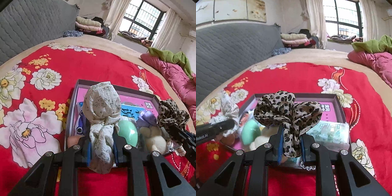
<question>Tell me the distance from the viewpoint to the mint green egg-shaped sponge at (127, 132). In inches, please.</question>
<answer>5.3</answer>
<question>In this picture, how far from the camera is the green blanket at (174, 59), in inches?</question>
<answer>29.0</answer>
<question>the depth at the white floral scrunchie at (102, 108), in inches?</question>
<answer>4.0</answer>
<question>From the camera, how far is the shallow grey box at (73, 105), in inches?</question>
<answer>8.1</answer>
